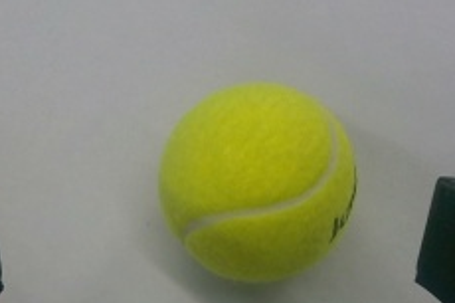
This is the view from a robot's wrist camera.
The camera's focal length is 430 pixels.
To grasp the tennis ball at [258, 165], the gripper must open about 5.8 centimetres.
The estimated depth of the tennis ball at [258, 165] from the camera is 11.7 centimetres.
